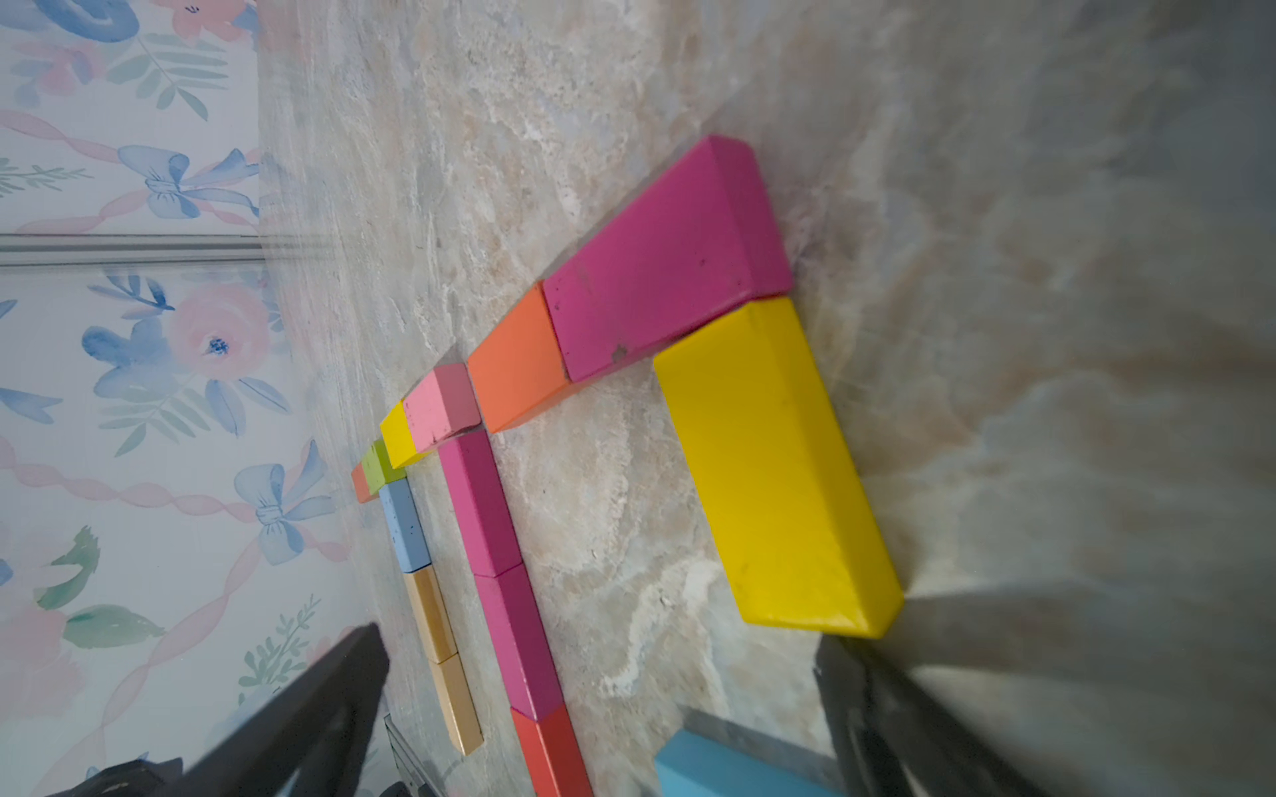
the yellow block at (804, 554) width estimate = 31 millimetres
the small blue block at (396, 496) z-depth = 316 millimetres
